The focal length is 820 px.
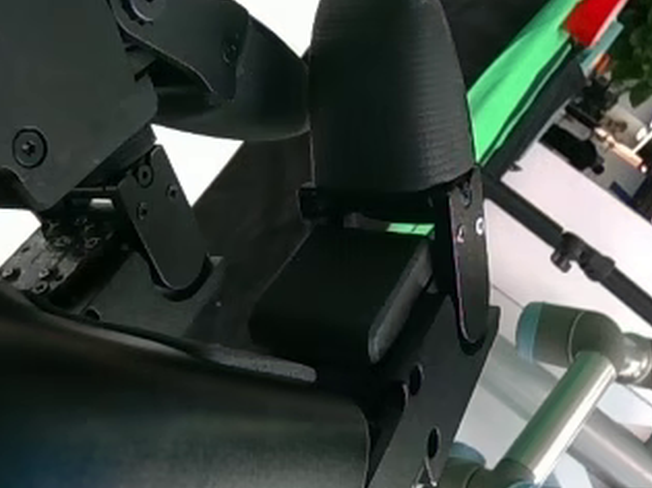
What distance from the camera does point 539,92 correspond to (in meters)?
1.206

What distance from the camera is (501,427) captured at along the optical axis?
1896 mm

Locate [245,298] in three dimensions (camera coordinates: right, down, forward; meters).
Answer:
(-0.088, 0.060, 0.917)

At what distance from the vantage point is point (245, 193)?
0.922 m

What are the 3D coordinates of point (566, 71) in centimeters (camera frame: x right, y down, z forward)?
(37.6, -27.0, 124.5)

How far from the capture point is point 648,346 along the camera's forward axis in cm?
147.3

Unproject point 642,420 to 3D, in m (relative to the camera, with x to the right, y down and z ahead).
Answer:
(0.662, 0.371, 1.670)

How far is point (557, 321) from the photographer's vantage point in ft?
4.450

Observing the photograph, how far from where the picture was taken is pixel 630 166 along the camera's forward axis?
14.446ft

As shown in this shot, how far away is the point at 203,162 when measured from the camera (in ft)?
1.785

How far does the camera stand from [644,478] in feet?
4.915

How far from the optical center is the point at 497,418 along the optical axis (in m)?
1.894
